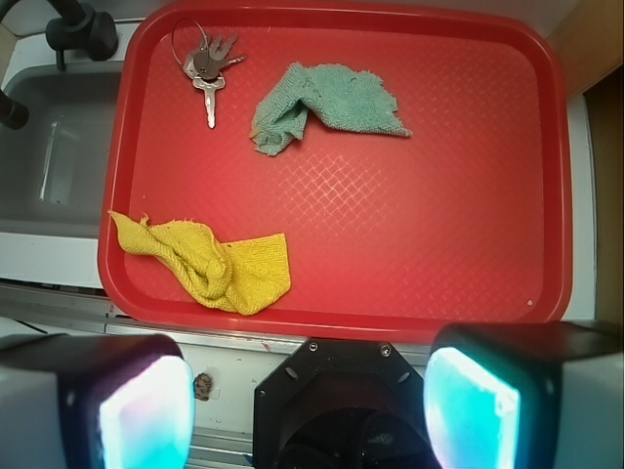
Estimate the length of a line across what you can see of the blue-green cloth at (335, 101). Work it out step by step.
Physical size ~ 12.9 cm
Opposite edges: (255, 113), (391, 93)
Apparent size = sqrt((391 - 255)**2 + (113 - 93)**2) = 137 px
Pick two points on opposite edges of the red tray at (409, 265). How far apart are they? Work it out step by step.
Physical size ~ 42.6 cm
Opposite edges: (111, 154), (570, 185)
Apparent size = sqrt((570 - 111)**2 + (185 - 154)**2) = 460 px
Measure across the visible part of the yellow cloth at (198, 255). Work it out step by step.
Physical size ~ 6.5 cm
Opposite edges: (193, 297), (203, 223)
Apparent size = sqrt((203 - 193)**2 + (297 - 223)**2) = 75 px
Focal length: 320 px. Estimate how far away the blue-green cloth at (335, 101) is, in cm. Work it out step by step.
Depth = focal length * physical size / apparent size = 320 * 12.9 / 137 = 30.1 cm
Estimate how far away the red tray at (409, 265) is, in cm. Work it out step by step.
Depth = focal length * physical size / apparent size = 320 * 42.6 / 460 = 29.6 cm
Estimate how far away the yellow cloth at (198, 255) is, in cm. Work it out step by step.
Depth = focal length * physical size / apparent size = 320 * 6.5 / 75 = 27.7 cm
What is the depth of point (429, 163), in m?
0.296
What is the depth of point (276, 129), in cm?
29.4
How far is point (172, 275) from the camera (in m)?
0.297
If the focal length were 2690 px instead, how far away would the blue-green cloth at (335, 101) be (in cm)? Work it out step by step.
Depth = focal length * physical size / apparent size = 2690 * 12.9 / 137 = 253.3 cm
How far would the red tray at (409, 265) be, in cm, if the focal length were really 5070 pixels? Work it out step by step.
Depth = focal length * physical size / apparent size = 5070 * 42.6 / 460 = 469.5 cm
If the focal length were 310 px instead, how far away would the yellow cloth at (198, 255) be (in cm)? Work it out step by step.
Depth = focal length * physical size / apparent size = 310 * 6.5 / 75 = 26.9 cm
